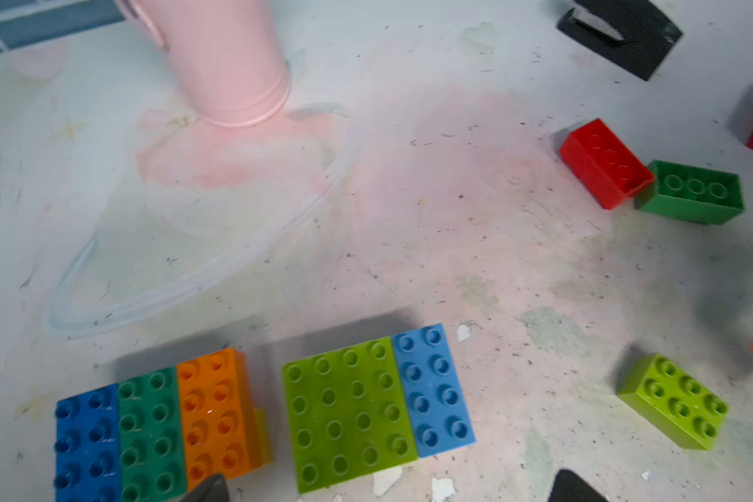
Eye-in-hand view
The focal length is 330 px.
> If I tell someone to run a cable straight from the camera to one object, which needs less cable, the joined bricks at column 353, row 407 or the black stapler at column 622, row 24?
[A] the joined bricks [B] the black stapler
A
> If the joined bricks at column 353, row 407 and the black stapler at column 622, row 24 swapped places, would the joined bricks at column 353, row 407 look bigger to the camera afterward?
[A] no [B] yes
A
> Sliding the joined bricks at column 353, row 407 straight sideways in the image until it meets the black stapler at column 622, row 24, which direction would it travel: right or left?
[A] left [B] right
B
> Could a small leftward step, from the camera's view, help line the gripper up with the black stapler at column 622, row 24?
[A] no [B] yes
A
